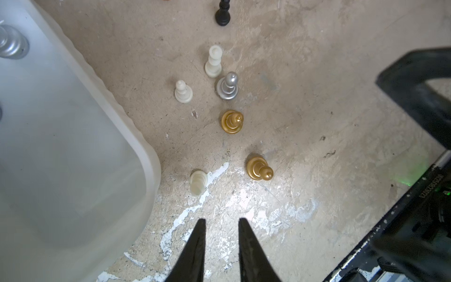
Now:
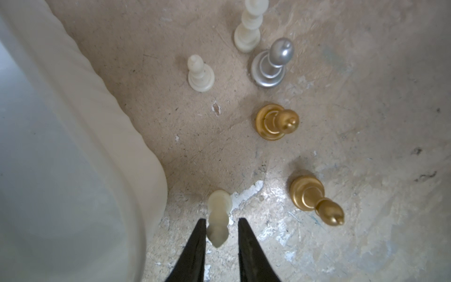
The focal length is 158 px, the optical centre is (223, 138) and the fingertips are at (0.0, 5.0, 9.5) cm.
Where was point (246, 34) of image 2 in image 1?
[212, 67]
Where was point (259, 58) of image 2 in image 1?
[221, 81]
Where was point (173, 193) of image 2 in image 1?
[164, 176]
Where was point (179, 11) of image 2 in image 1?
[167, 50]
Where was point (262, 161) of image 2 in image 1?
[227, 148]
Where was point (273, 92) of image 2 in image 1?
[232, 103]
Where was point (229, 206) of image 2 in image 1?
[206, 182]
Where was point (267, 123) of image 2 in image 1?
[228, 122]
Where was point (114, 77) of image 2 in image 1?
[120, 93]
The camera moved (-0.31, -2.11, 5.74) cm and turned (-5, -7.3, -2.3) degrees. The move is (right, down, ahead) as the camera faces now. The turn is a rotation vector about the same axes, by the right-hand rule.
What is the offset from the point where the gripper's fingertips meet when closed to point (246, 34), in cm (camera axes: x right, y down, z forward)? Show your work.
Match in image 1: (212, 67)
Lens distortion: small
With the camera's turn undone = (212, 67) rotated by (5, 7.3, 2.3) degrees = (235, 50)
Shift in y = 50 - 34 = 16 px
Pixels from centre = 50 - 138 = -88 px
Depth = (focal length * move down - pixels from centre * move ahead) / shift = (158 * (-2.11) - (-88) * 5.74) / 16 = (-333.38 - (-505.12)) / 16 = 171.74 / 16 = 10.7 cm
Right of the camera: about 1.6 cm
Down from the camera: about -6.6 cm
From the fingertips = (right, down, depth) - fingertips = (1.6, -6.6, 10.7) - (0.0, 5.0, 9.5) = (1.6, -11.6, 1.2) cm
Is that point where the fingertips would close? no
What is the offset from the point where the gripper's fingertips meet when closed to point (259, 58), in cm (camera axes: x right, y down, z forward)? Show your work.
Match in image 1: (221, 81)
Lens distortion: small
With the camera's turn undone = (221, 81) rotated by (5, 7.3, 2.3) degrees = (244, 65)
Shift in x = 244 - 259 = -15 px
Pixels from centre = 244 - 223 = 21 px
Depth = (focal length * move right - pixels from centre * move ahead) / shift = (158 * (-0.31) - 21 * 5.74) / (-15) = (-48.98 - 120.54) / (-15) = -169.52 / (-15) = 11.3 cm
Right of the camera: about 2.6 cm
Down from the camera: about -5.4 cm
From the fingertips = (right, down, depth) - fingertips = (2.6, -5.4, 11.3) - (0.0, 5.0, 9.5) = (2.6, -10.4, 1.8) cm
Is that point where the fingertips would close? no
